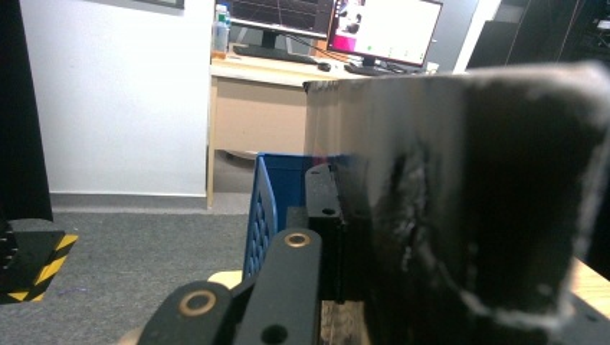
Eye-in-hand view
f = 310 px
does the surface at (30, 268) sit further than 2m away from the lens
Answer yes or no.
No
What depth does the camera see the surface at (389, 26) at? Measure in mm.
1741
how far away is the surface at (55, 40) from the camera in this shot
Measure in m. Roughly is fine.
1.11
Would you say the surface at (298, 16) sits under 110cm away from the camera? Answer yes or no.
No
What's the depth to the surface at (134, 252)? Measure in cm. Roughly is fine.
125
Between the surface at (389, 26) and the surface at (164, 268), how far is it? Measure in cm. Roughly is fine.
166
